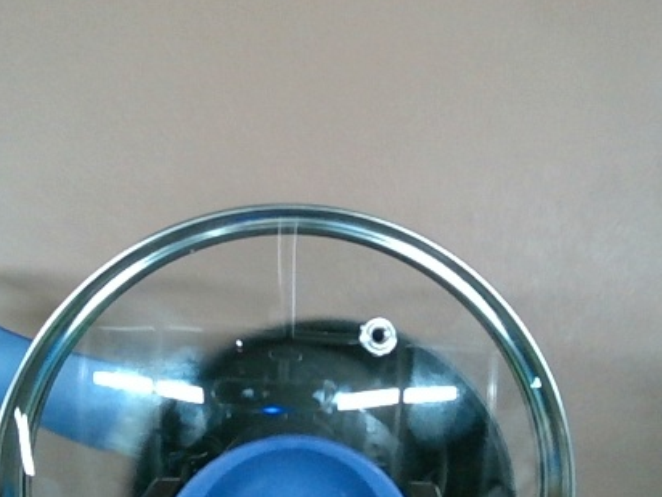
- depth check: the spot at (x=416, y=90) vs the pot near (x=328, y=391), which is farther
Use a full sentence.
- Of the spot at (x=416, y=90) and the pot near (x=328, y=391), the one sitting further away is the spot at (x=416, y=90).
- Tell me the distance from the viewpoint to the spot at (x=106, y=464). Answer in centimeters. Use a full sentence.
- From the viewpoint of this photo, the spot at (x=106, y=464) is 19.1 centimeters away.
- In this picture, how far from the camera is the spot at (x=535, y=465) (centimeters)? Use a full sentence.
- Seen from the camera, the spot at (x=535, y=465) lies at a depth of 18.3 centimeters.
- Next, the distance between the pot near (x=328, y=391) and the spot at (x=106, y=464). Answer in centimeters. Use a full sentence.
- The real-world distance between the pot near (x=328, y=391) and the spot at (x=106, y=464) is approximately 7.5 centimeters.
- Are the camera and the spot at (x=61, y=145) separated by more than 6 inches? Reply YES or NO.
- YES
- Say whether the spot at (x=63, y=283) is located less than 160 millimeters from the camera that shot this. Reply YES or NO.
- NO
